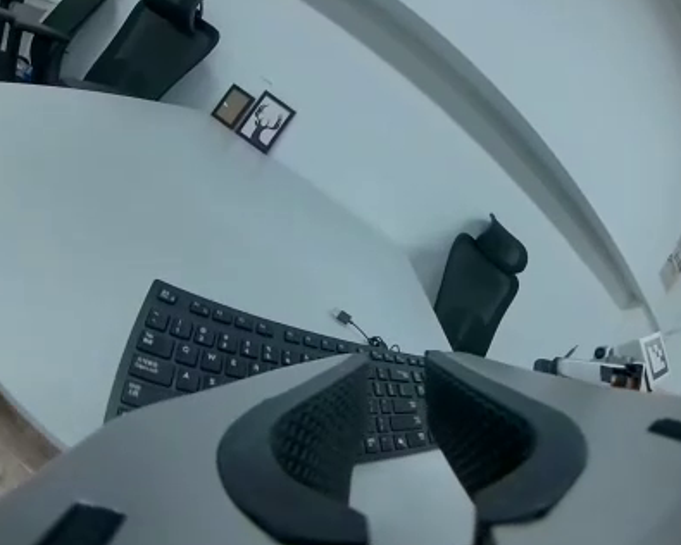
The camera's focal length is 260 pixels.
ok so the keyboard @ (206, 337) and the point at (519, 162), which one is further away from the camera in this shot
the point at (519, 162)
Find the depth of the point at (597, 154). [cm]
69.5 centimeters
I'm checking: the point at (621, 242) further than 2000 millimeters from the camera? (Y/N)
N
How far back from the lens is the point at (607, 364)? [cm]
20.8 centimeters
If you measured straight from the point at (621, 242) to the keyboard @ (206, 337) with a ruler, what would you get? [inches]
66.3 inches
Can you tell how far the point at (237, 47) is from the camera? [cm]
77.5 centimeters
